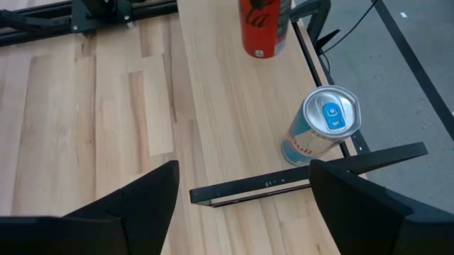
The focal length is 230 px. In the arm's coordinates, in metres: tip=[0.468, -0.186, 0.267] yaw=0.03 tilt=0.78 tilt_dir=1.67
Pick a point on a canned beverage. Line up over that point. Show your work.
Canned beverage: pixel (327, 120)
Going straight down, the gripper lands at: (246, 194)
Error right in the picture ≈ 0.073 m
Error up in the picture ≈ 0.063 m
Picture right, in the arm's axes = (cos(yaw), sin(yaw)) = (cos(0.03), sin(0.03)) = (1.000, 0.030)
Picture up, in the arm's axes = (-sin(yaw), cos(yaw)) = (-0.030, 1.000)
Move = error right × picture right + error up × picture up = 0.073 × (1.000, 0.030) + 0.063 × (-0.030, 1.000) = (0.071, 0.065) m
New position = tip + move = (0.468, -0.186) + (0.071, 0.065) = (0.539, -0.121) m
Distance to move = √(0.071² + 0.065²) = 0.096 m
Lined up to begin with (within 0.02 m)? 0.096 ≥ 0.02, so no
